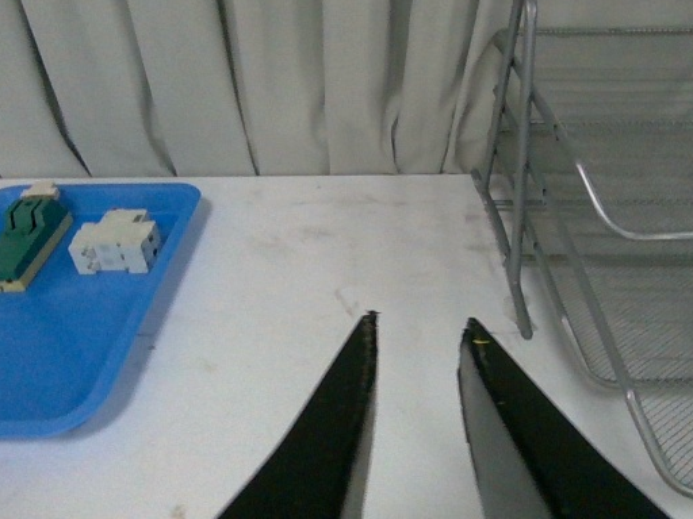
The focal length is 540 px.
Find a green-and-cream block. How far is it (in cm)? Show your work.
Pixel: (20, 246)
Endpoints: (4, 230), (47, 258)
Size in the image = √((47 − 4)² + (258 − 230)²) = 51 px
True size ≈ 5.4 cm
Distance from the camera = focal length × true size / size in the image = 540 × 5.4 / 51 = 57.2 cm
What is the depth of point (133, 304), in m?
0.507
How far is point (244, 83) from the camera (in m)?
0.607
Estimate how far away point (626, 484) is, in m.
0.063
